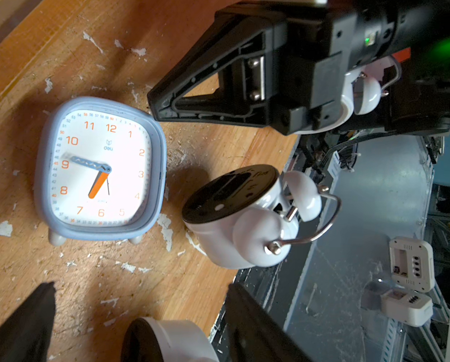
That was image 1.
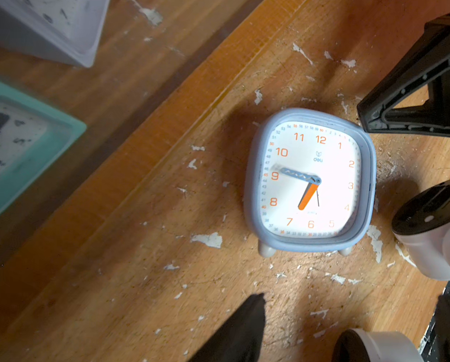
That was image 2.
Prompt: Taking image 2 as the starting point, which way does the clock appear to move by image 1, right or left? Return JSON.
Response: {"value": "left"}

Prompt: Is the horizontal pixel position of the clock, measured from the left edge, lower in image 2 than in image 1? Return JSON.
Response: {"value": "no"}

